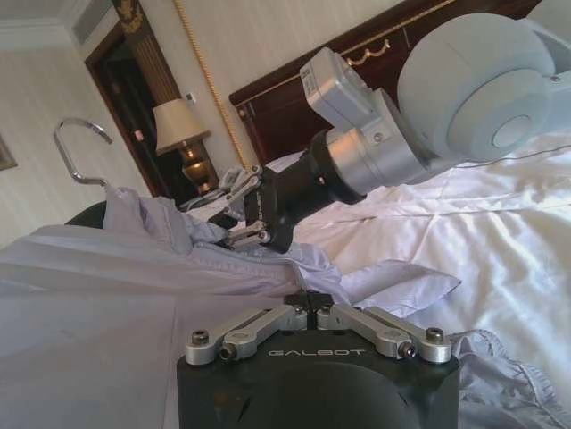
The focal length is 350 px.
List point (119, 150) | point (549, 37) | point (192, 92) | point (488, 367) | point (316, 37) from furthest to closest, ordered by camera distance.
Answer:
1. point (119, 150)
2. point (192, 92)
3. point (316, 37)
4. point (488, 367)
5. point (549, 37)

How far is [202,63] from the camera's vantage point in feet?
8.26

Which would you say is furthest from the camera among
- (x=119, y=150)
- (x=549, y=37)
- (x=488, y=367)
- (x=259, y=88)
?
(x=119, y=150)

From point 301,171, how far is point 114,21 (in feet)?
11.08

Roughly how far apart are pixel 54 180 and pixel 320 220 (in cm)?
309.2

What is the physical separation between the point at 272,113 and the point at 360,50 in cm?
72.4

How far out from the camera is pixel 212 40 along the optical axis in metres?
2.39

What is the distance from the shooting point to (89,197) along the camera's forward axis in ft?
11.08

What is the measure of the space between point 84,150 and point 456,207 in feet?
11.65

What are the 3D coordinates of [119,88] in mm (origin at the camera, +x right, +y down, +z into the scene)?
(-1693, -1317, 3506)

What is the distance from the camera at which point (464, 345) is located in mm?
385

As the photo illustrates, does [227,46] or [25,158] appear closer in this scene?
[227,46]

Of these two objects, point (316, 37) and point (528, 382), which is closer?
point (528, 382)

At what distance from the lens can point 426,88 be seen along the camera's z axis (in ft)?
0.76

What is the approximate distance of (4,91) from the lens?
2.95 m

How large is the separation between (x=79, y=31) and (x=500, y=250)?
3.92m

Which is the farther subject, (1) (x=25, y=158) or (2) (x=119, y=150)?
(2) (x=119, y=150)

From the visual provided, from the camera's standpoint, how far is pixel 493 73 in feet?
0.68

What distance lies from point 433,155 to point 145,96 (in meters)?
3.93

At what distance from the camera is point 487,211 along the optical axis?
0.71 m

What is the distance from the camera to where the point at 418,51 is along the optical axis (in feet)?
0.78

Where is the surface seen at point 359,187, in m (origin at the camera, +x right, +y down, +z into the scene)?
(0.057, -0.025, 0.280)

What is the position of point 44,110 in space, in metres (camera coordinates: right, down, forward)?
(-2.201, -0.982, 3.146)
